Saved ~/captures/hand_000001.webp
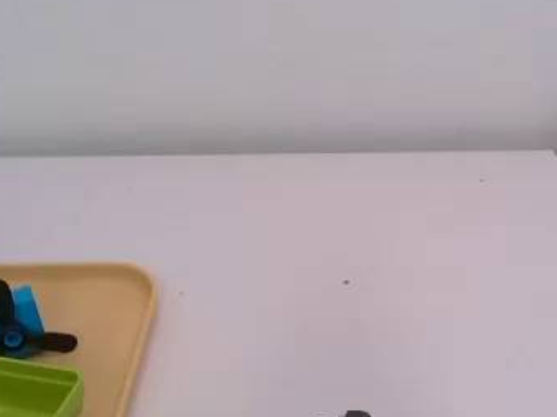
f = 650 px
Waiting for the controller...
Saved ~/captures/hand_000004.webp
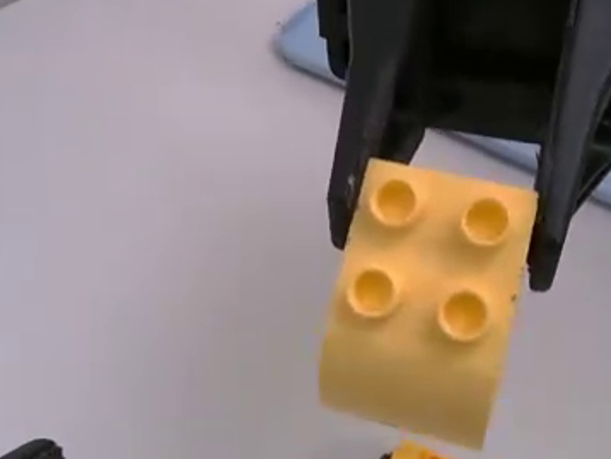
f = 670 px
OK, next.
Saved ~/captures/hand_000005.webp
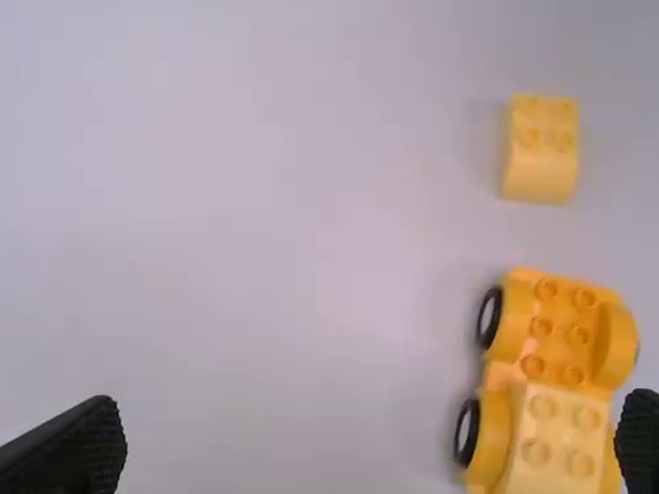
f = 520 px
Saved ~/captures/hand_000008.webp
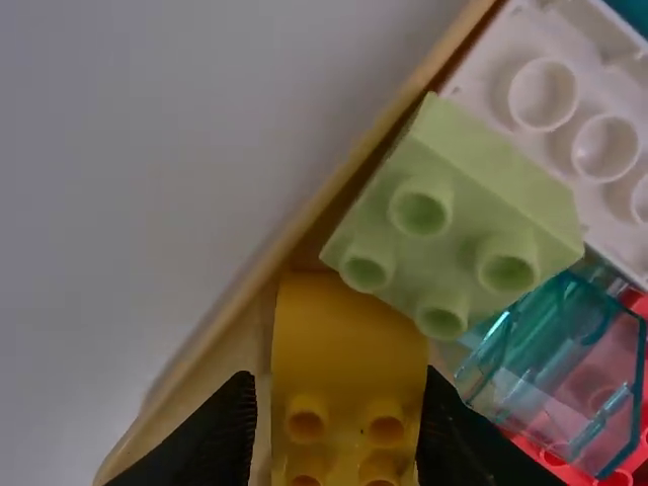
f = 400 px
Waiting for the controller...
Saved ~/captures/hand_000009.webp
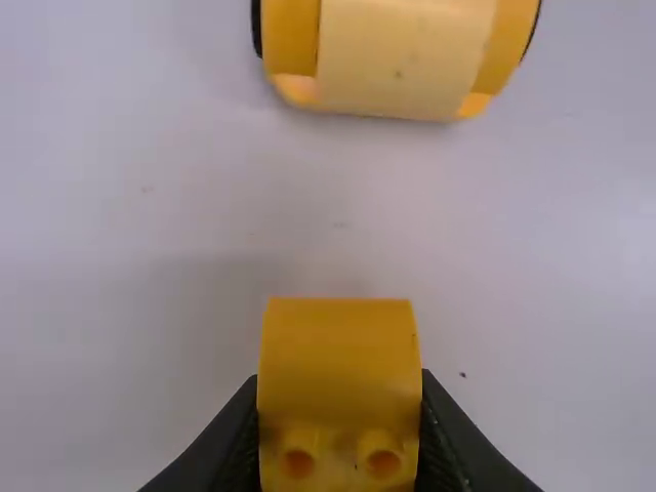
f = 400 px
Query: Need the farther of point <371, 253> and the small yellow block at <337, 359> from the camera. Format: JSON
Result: {"answer": "point <371, 253>"}
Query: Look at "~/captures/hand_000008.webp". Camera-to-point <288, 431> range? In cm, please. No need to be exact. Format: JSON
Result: {"answer_cm": 8}
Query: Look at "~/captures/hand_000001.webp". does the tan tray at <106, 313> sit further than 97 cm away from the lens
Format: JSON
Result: {"answer": false}
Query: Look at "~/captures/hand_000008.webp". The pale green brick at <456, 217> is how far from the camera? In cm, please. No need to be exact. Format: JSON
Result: {"answer_cm": 7}
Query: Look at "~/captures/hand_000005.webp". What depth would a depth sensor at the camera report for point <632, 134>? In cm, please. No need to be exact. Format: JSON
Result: {"answer_cm": 25}
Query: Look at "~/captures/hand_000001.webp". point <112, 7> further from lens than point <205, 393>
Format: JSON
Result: {"answer": true}
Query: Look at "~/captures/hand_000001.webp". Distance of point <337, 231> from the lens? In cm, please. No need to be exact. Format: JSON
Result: {"answer_cm": 47}
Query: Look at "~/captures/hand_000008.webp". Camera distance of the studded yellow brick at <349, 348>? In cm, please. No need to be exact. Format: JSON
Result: {"answer_cm": 8}
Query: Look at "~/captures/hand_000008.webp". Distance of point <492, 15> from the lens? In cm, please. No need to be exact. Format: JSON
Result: {"answer_cm": 8}
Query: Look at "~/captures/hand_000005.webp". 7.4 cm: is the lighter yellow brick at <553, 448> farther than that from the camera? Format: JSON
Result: {"answer": true}
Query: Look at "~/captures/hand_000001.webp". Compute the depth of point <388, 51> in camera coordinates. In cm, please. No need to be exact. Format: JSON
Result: {"answer_cm": 54}
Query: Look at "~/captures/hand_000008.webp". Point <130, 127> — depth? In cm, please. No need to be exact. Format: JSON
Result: {"answer_cm": 10}
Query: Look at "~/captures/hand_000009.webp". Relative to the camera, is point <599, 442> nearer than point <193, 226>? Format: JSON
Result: {"answer": false}
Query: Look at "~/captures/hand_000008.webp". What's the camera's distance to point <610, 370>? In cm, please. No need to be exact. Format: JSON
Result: {"answer_cm": 8}
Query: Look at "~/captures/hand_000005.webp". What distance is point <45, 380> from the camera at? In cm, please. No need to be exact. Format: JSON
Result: {"answer_cm": 23}
